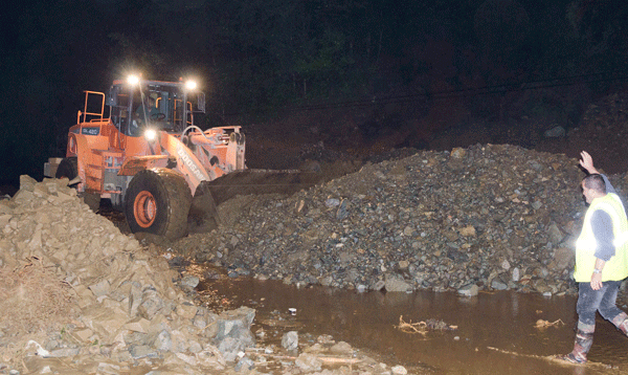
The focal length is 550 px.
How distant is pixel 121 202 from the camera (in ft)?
40.4

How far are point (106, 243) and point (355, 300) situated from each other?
3.38 metres

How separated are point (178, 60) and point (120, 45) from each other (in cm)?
353

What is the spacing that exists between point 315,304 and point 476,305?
2164 millimetres

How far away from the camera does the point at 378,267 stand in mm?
8609

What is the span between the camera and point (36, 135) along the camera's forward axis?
2992 centimetres

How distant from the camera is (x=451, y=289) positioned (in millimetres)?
8188

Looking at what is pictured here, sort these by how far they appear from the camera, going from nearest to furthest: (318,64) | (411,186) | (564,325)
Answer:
(564,325) → (411,186) → (318,64)

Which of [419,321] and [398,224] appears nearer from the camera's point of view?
[419,321]

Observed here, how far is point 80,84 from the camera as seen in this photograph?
31938 millimetres

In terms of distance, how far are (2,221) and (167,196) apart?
3632 millimetres

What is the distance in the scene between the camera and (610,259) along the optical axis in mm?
4969

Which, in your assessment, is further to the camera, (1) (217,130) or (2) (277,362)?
(1) (217,130)

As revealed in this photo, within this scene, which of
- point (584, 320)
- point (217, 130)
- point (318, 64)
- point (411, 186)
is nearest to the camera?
point (584, 320)

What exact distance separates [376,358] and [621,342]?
2.70 metres

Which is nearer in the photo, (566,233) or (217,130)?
(566,233)

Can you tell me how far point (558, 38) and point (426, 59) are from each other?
8.66 m

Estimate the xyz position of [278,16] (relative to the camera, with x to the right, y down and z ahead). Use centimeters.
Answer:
(-211, -1030, 3322)

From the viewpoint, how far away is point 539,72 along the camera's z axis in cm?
2956

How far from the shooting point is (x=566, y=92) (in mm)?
27828

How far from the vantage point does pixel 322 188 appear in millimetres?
10648

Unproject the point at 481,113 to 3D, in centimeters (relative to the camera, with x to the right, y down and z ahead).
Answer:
(941, -413, 3091)

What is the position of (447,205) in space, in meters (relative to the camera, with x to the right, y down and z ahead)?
(2.34, 0.32, 9.68)
